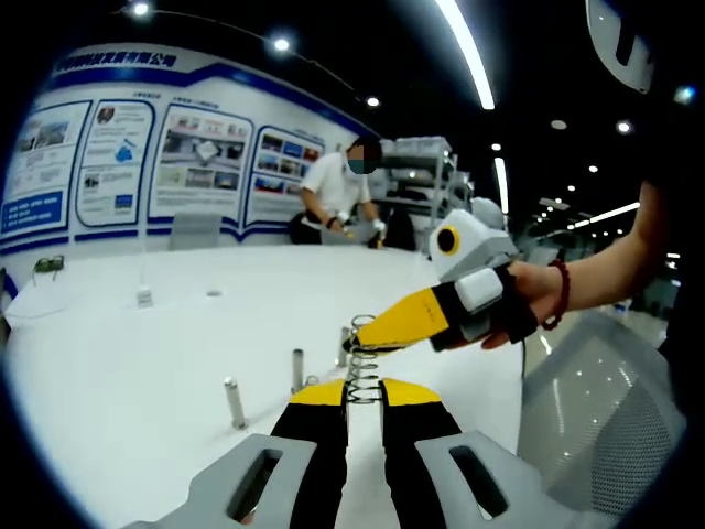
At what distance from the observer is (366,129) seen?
3.22m

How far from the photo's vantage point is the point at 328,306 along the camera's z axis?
507mm

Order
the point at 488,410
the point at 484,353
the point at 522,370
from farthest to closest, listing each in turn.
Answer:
1. the point at 484,353
2. the point at 522,370
3. the point at 488,410

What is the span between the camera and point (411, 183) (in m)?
3.88

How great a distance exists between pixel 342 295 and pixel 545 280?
48.2 centimetres

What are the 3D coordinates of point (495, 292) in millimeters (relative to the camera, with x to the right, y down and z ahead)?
(85, 14, 127)

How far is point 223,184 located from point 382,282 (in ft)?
6.34

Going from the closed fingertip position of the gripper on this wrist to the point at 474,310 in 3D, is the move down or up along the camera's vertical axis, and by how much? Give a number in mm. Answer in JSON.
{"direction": "up", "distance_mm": 35}

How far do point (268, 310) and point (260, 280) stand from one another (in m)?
0.20

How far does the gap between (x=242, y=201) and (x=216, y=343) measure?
2.18 meters

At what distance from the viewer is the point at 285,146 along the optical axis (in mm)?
2263

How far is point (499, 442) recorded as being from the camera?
0.17 m

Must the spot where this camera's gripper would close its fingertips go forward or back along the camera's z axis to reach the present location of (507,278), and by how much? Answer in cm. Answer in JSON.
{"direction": "forward", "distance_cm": 3.6}

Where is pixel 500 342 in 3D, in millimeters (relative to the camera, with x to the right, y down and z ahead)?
(132, 67, 181)

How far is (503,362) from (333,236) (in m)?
1.42

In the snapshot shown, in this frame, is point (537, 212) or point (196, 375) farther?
point (537, 212)

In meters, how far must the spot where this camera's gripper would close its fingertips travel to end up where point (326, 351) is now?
0.23

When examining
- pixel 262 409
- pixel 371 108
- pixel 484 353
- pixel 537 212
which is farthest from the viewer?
pixel 537 212

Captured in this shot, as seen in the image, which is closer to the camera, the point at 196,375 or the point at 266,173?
the point at 196,375

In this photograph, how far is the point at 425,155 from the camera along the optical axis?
2.28 meters

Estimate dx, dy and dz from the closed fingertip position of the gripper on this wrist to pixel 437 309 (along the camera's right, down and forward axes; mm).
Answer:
(40, -37, 6)

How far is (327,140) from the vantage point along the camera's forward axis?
8.874ft

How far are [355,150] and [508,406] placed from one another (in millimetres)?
1622

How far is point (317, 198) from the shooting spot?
156.8 cm

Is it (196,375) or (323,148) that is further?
(323,148)

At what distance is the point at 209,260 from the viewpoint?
28.86 inches

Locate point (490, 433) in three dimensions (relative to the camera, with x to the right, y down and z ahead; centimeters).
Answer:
(14.8, 18.2, 18.2)
